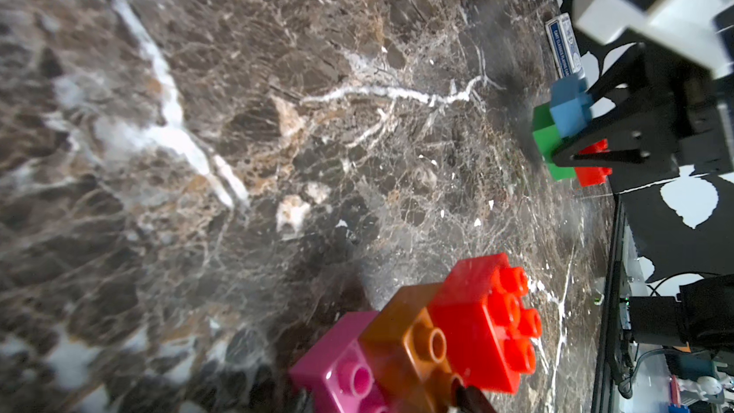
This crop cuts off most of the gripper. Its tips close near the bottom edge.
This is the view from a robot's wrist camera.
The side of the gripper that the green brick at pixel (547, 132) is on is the right.
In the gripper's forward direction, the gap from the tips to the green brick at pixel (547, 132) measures 0.202 m.
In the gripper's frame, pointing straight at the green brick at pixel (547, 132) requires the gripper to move up.
